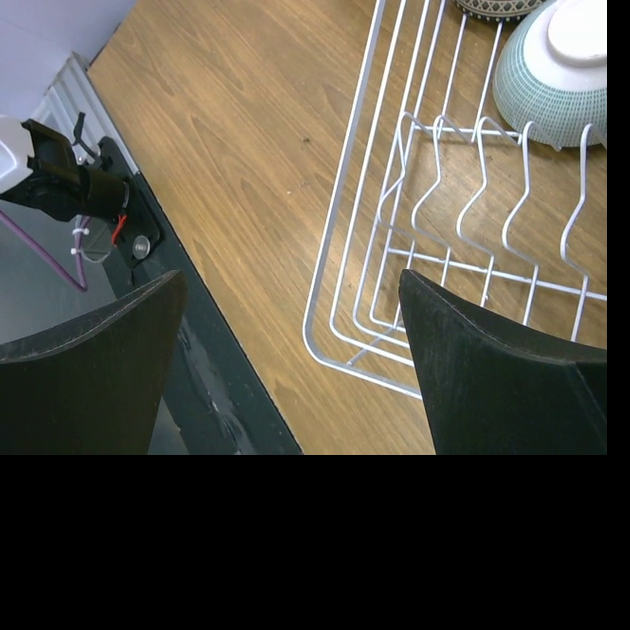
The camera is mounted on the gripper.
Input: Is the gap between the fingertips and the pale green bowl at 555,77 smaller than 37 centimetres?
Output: Yes.
